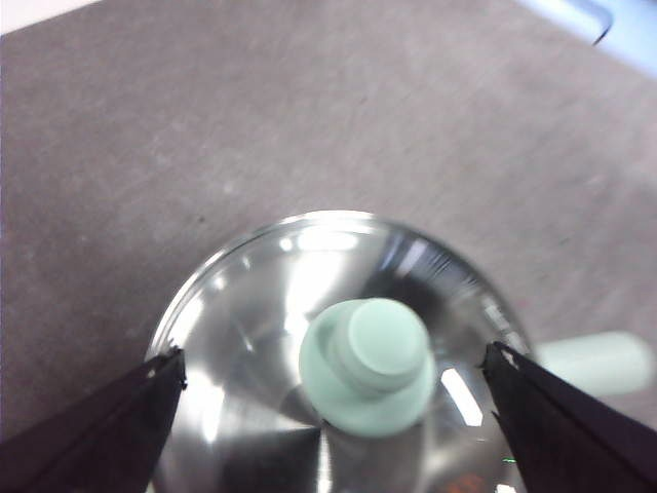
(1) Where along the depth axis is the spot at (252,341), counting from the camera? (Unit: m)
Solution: roughly 0.202 meters
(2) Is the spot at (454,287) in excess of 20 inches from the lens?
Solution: no
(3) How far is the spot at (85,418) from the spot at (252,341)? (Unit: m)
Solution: roughly 0.116 meters
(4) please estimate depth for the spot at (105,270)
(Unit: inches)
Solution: roughly 13.5 inches
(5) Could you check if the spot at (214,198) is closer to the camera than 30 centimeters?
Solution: no
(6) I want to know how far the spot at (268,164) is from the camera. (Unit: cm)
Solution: roughly 42.5 centimeters
